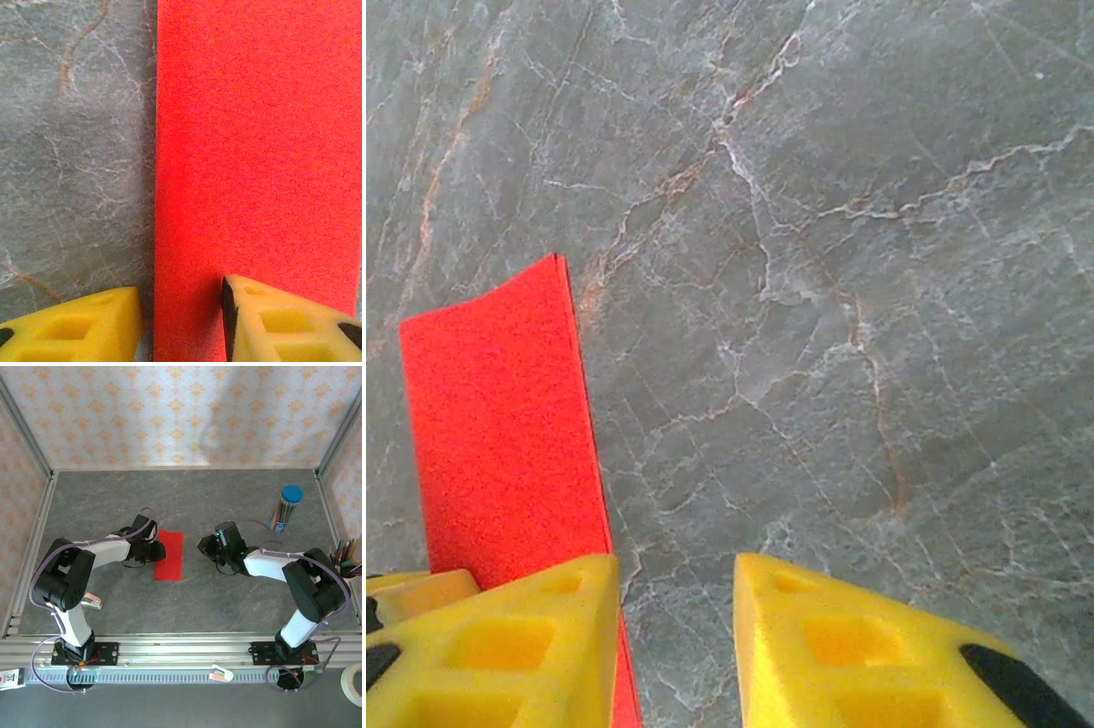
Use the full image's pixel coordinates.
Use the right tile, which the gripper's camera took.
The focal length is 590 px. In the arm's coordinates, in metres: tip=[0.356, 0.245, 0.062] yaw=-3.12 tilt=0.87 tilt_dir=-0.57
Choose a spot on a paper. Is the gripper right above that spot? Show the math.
Paper: pixel (502, 441)
Going straight down, the gripper lands at: (825, 522)
Error right in the picture ≈ -0.123 m
Error up in the picture ≈ 0.006 m
Picture right, in the arm's axes = (cos(yaw), sin(yaw)) = (cos(-3.12), sin(-3.12)) = (-1.000, -0.022)
Picture up, in the arm's axes = (-sin(yaw), cos(yaw)) = (0.022, -1.000)
Move = error right × picture right + error up × picture up = -0.123 × (-1.000, -0.022) + 0.006 × (0.022, -1.000) = (0.123, -0.003) m
Goal = tip + move = (0.356, 0.245) + (0.123, -0.003) = (0.479, 0.242) m
Distance to move = √(0.123² + (-0.003)²) = 0.123 m
Lined up (within 0.02 m)? 0.123 ≥ 0.02, so no
